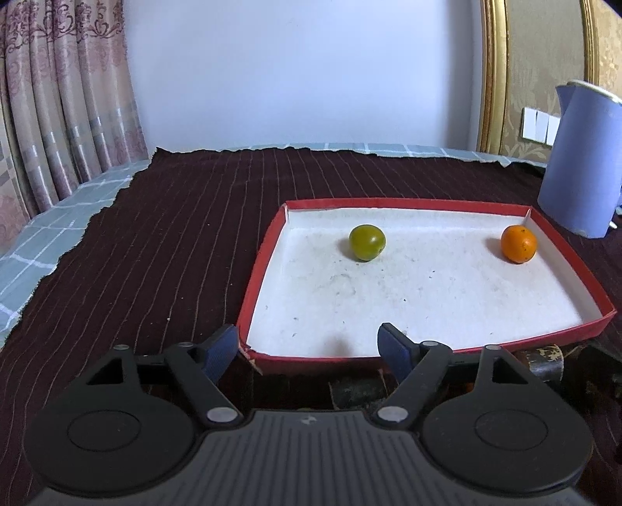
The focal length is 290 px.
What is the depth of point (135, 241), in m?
0.34
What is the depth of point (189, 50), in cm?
74.6
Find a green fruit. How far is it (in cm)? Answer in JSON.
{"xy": [367, 242], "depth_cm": 26.3}
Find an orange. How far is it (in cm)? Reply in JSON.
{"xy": [518, 244], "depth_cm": 24.1}
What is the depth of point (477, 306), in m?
0.22
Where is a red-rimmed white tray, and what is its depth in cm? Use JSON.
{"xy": [261, 269], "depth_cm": 23.2}
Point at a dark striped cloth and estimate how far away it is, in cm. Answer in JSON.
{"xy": [156, 234], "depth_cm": 34.5}
